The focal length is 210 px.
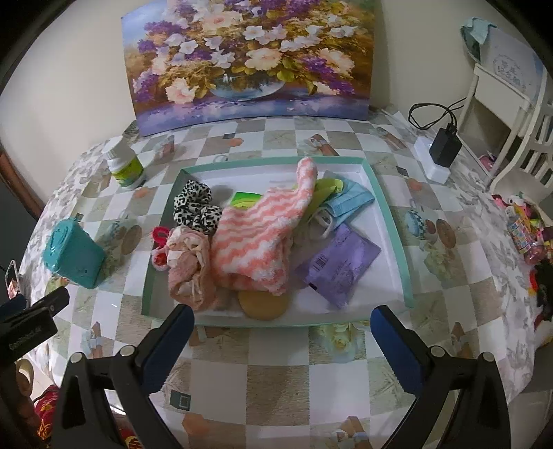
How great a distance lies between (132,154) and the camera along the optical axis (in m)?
0.29

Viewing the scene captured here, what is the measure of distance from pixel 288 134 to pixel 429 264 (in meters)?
0.34

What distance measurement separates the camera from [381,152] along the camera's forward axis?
1.153 feet

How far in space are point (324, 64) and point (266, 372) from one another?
549mm

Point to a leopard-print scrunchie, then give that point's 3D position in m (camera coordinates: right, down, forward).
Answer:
(196, 207), at (-0.111, -0.048, 0.264)

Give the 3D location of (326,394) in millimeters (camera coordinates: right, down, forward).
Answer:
(48, 156, 174)

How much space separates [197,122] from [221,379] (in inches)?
20.67

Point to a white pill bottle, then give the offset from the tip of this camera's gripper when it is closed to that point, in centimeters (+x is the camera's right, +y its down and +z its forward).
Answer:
[124, 168], offset (-27.9, -17.1, 15.9)

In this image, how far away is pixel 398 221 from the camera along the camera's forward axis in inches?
10.87

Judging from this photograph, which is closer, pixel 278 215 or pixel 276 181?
pixel 278 215

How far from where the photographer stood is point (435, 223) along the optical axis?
0.28 m

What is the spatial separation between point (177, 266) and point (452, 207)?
1.429 feet

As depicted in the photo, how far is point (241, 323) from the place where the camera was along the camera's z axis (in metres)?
0.22

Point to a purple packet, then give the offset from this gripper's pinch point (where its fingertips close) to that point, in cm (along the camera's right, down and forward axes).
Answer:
[339, 264], offset (6.3, -1.4, 9.5)

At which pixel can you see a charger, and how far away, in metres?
[439,152], 0.282 metres

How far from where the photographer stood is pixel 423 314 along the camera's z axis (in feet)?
0.69

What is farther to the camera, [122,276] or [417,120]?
[417,120]

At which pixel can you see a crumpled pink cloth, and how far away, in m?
[188,266], 0.187 m

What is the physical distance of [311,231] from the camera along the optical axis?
25.4 cm

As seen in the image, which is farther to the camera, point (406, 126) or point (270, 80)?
point (406, 126)

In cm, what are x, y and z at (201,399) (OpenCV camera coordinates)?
(-8.4, 16.6, 17.0)

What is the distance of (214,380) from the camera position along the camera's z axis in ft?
0.60

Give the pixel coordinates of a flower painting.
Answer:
(249, 58)
